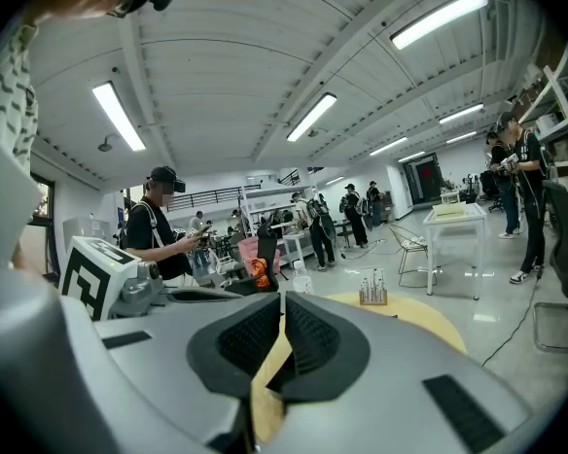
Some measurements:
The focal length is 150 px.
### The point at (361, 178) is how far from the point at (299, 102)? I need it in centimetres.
396

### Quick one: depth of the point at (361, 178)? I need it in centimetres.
473

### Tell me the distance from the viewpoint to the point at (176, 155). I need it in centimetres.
246

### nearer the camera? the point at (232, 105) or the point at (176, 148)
point at (232, 105)

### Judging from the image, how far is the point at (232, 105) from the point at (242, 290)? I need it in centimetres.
246

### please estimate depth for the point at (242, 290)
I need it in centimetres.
134

